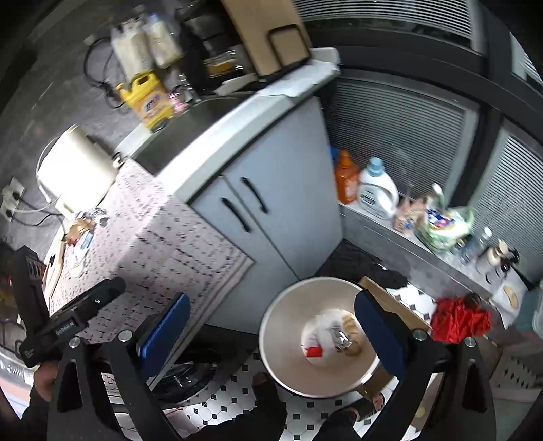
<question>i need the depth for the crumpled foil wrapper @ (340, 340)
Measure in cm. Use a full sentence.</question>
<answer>The distance between the lens and the crumpled foil wrapper @ (340, 340) is 48.2cm.</answer>
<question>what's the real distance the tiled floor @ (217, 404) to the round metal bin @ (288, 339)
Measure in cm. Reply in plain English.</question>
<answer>Straight-line distance, the tiled floor @ (217, 404) to the round metal bin @ (288, 339): 88.9cm.</answer>
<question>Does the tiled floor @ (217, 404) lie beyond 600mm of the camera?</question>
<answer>Yes.</answer>
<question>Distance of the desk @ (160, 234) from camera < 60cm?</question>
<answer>Yes.</answer>
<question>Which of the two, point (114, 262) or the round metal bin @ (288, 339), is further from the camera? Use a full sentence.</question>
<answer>Looking at point (114, 262) and the round metal bin @ (288, 339), the one further back is the round metal bin @ (288, 339).</answer>
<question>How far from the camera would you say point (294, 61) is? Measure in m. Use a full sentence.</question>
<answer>Relative to the camera, point (294, 61) sits at a depth of 0.389m.</answer>
